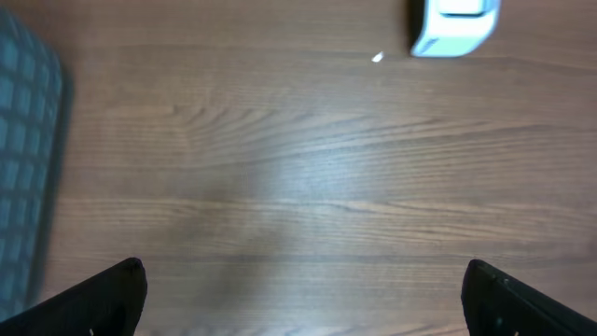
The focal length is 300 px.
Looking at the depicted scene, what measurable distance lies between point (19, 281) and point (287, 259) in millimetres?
285

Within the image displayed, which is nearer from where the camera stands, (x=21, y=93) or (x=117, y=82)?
(x=21, y=93)

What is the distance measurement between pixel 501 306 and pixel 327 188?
1.098 feet

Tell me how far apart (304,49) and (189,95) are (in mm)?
169

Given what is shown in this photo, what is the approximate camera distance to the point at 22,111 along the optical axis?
28.9cm

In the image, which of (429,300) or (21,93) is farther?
(429,300)

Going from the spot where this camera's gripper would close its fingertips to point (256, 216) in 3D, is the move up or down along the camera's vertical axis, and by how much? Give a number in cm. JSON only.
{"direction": "down", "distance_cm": 2.8}

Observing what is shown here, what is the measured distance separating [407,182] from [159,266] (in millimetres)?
345

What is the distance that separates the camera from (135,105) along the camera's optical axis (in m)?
0.393

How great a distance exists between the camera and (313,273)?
398 mm

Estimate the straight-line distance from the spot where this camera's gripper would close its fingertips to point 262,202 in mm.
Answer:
308

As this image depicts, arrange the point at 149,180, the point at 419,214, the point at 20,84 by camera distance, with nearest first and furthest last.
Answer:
the point at 20,84 < the point at 149,180 < the point at 419,214

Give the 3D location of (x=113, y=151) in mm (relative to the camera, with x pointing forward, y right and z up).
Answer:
(385, -238, 22)

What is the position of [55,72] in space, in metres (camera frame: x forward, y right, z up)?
(0.334, -0.272, 0.108)

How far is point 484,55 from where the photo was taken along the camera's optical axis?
0.452 m

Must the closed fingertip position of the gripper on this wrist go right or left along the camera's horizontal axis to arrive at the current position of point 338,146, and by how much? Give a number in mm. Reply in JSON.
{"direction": "right", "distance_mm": 54}

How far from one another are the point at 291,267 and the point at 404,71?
317 millimetres

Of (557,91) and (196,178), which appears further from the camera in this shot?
(557,91)

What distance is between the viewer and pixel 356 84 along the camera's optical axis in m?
0.427

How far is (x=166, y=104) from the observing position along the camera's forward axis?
0.397 m

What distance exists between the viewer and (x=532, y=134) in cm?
44.9

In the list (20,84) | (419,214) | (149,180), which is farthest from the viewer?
(419,214)

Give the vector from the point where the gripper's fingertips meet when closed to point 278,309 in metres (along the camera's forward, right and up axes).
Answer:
(0.295, -0.026, -0.147)

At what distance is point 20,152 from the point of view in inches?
11.46

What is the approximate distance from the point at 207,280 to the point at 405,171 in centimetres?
30.2

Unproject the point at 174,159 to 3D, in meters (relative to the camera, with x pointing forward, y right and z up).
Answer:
(0.392, -0.162, 0.013)

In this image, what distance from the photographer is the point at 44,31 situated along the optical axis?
0.389 metres
